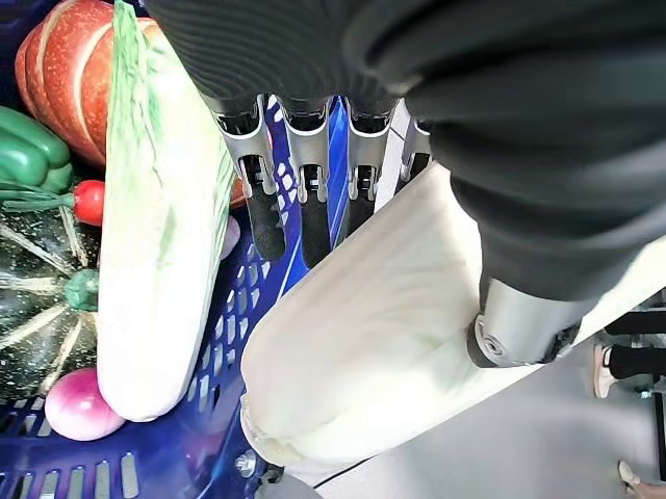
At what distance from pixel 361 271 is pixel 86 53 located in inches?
11.76

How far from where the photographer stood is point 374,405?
0.111 metres

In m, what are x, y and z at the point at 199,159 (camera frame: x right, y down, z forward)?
(-0.093, -0.072, 0.216)

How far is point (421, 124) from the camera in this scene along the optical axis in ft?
0.215

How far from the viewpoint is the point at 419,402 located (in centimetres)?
11.0

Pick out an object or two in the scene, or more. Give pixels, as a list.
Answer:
- small red tomato (92, 200)
- striped dark green squash (37, 300)
- pink onion (78, 404)

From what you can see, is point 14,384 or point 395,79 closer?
point 395,79

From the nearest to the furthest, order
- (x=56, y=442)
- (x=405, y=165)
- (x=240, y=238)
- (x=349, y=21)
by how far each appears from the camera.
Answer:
(x=349, y=21), (x=405, y=165), (x=56, y=442), (x=240, y=238)

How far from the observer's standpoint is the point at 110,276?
24.5 centimetres

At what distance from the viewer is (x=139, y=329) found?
0.827ft

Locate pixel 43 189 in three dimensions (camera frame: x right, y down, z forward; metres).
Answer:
(-0.251, -0.067, 0.276)

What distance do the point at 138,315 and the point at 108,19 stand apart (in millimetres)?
231

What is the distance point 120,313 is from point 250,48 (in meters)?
0.251

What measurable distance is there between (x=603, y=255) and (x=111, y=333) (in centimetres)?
30.5

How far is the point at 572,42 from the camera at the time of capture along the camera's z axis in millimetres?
40

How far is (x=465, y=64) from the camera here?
4.8cm

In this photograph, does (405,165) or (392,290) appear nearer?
(392,290)

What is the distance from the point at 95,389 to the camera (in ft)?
0.888
